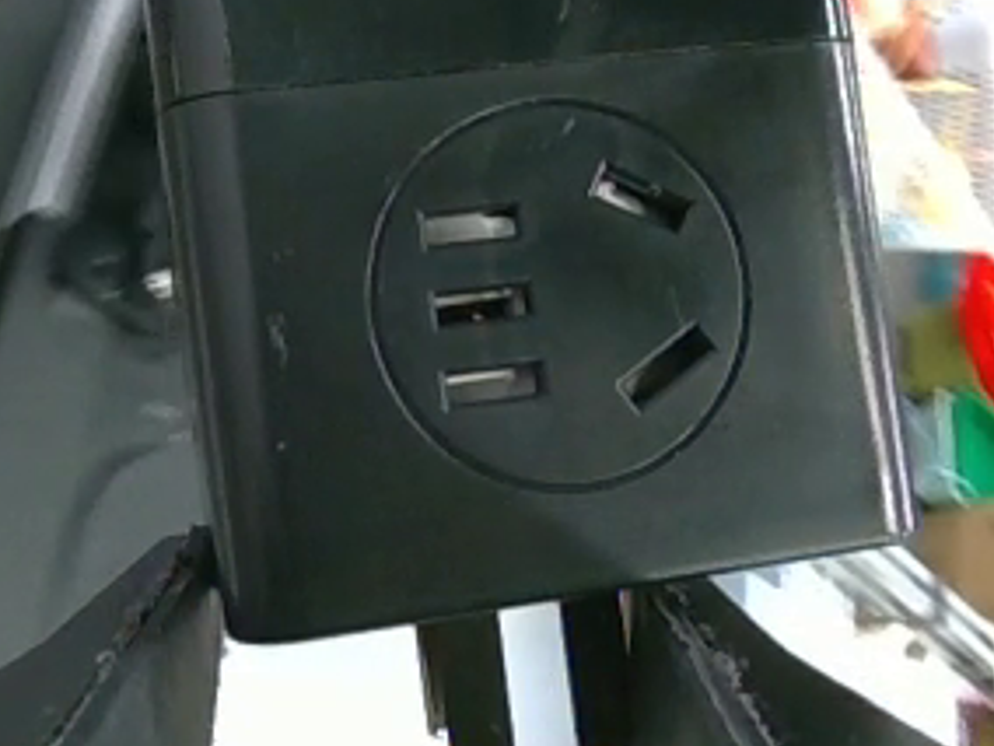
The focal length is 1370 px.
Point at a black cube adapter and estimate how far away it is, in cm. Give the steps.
Pixel: (519, 173)
Edges: (180, 280), (867, 192)
Apparent size = √((867 − 180)² + (280 − 192)²) = 693 px
Real size ≈ 5.7 cm
Depth = focal length × real size ÷ apparent size = 1370 × 5.7 ÷ 693 = 11.3 cm
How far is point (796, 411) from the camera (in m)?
0.111
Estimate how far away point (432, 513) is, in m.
0.107
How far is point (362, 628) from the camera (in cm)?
10.7
